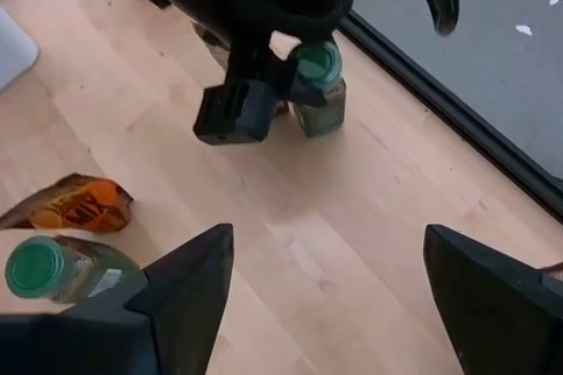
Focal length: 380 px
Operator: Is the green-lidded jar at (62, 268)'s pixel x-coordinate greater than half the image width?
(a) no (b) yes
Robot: (a)
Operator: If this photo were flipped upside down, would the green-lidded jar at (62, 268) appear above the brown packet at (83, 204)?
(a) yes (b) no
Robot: (a)
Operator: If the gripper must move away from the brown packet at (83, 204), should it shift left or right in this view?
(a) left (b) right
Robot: (b)
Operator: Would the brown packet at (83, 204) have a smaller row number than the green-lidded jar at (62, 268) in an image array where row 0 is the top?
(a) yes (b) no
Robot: (a)
